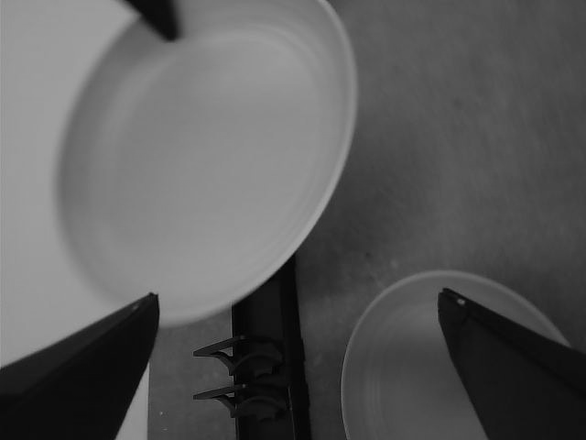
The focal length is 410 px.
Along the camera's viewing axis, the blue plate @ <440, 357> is 33.5 cm out.
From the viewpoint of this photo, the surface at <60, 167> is 29.0 cm away.
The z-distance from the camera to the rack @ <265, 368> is 46.7 cm.
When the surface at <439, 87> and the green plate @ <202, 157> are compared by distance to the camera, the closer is the green plate @ <202, 157>.
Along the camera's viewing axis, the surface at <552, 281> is 28.6 cm out.
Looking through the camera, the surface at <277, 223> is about 24.7 cm away.
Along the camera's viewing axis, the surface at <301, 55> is 26.1 cm out.
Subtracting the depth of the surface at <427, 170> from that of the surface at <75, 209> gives -9.0 cm.
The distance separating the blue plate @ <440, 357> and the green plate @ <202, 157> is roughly 24.2 cm.
